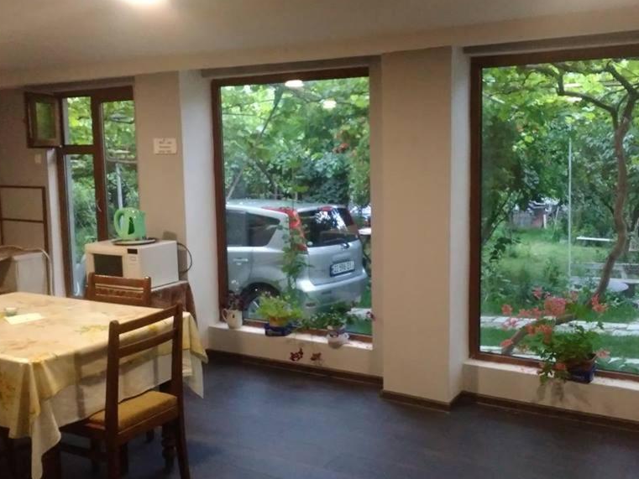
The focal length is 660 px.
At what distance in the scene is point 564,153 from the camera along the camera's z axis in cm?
386

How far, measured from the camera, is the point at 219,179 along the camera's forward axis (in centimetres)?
519

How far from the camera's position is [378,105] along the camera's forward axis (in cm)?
430

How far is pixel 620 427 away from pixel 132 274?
10.5 feet

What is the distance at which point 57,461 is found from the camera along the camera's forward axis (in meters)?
2.89

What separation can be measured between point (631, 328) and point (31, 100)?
4815mm

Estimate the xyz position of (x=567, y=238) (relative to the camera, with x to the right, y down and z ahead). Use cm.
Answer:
(150, 0, 391)

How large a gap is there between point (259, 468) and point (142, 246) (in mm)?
1945

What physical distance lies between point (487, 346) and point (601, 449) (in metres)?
0.99

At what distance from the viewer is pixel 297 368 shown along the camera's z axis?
15.8 feet

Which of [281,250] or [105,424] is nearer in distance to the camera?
[105,424]

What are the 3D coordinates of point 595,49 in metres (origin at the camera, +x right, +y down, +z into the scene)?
(1.55, -1.07, 3.61)

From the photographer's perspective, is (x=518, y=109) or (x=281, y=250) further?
(x=281, y=250)

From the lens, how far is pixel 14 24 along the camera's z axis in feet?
11.8

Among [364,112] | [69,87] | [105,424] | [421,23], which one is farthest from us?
[69,87]

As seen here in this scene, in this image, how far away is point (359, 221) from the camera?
15.2 ft

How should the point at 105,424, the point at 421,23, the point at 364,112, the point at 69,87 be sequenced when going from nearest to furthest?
the point at 105,424, the point at 421,23, the point at 364,112, the point at 69,87

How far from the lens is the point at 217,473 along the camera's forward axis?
10.8 ft

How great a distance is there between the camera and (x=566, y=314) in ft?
12.7

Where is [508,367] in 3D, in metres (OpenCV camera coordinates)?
(1.18, 0.79, 4.06)

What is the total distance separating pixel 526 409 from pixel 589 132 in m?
1.69

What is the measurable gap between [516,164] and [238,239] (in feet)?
7.39
